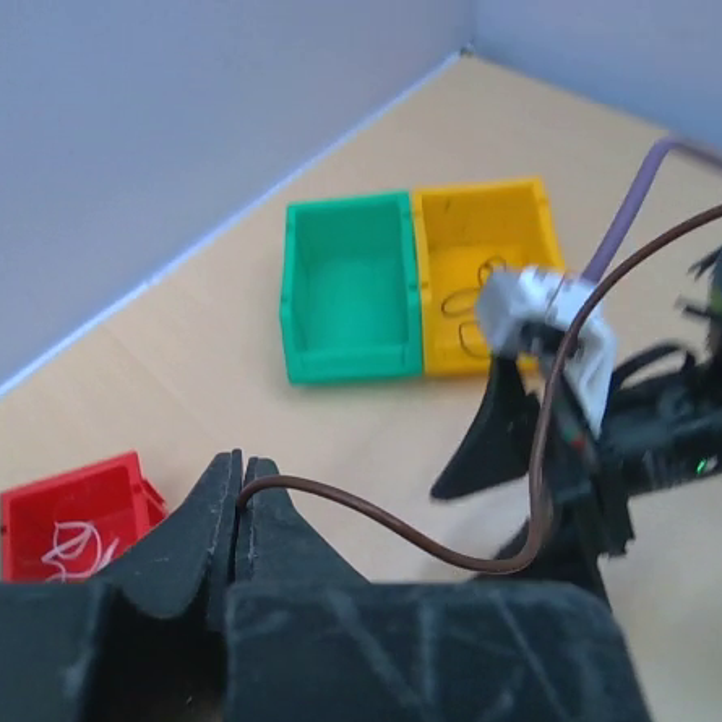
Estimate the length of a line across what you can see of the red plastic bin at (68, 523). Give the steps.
Physical size ≈ 12.8 cm
Edge pixels: (0, 549), (160, 498)
Size in pixels = √((160 - 0)² + (549 - 498)²) = 168 px
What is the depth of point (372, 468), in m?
0.55
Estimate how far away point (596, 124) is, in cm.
71.4
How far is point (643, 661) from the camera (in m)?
0.43
